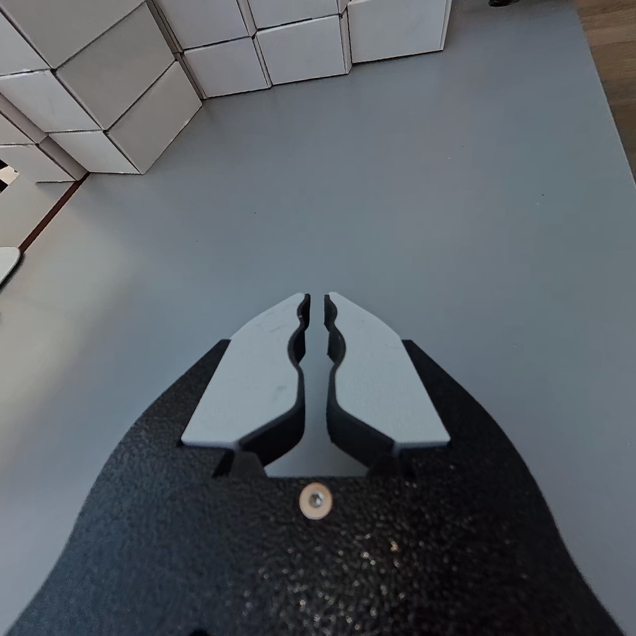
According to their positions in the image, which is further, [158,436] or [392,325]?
[392,325]

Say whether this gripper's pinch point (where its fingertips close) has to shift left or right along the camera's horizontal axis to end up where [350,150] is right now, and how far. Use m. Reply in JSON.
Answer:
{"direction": "right", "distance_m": 0.034}

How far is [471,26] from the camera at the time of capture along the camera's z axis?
32.3 cm

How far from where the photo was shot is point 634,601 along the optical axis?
102 millimetres

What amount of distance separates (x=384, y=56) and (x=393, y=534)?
1.520 feet

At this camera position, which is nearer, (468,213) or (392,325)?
(392,325)

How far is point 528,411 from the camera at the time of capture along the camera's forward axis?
13.7cm

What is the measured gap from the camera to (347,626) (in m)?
0.036

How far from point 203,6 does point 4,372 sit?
437 millimetres

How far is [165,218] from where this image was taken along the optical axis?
0.289 m

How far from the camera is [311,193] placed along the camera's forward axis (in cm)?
25.3

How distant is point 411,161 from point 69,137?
1.295ft

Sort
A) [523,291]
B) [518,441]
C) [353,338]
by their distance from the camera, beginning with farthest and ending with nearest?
[523,291] > [518,441] > [353,338]

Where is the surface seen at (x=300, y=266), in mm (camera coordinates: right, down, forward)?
(-14, -42, 216)

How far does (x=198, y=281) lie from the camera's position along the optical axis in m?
0.235

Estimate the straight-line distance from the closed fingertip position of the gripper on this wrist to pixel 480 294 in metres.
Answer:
0.108

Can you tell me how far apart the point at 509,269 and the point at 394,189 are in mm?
114

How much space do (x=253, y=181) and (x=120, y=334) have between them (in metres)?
0.196

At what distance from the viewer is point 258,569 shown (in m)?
0.041

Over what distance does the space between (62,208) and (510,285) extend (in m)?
0.509

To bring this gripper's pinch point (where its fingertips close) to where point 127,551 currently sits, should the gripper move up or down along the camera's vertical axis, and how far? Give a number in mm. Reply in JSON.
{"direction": "down", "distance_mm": 48}

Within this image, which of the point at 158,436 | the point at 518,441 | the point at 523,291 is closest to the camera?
the point at 158,436

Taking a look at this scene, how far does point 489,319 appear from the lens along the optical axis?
163 millimetres

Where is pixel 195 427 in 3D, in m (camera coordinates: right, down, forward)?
(-0.030, 0.027, 0.066)

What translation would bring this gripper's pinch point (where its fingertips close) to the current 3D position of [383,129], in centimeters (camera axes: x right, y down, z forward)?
(6.7, -18.2, 12.9)

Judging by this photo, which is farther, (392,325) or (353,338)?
(392,325)

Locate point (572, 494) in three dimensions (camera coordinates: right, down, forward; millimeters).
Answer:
(114, 79, 119)
